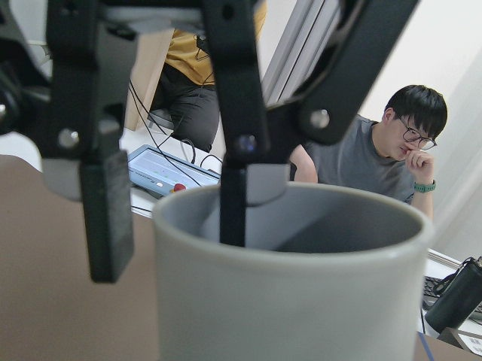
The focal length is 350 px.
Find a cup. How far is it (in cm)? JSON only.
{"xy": [321, 285], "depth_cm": 8.4}
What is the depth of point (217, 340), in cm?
9.4
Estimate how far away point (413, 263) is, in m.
0.10
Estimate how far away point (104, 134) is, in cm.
10.5
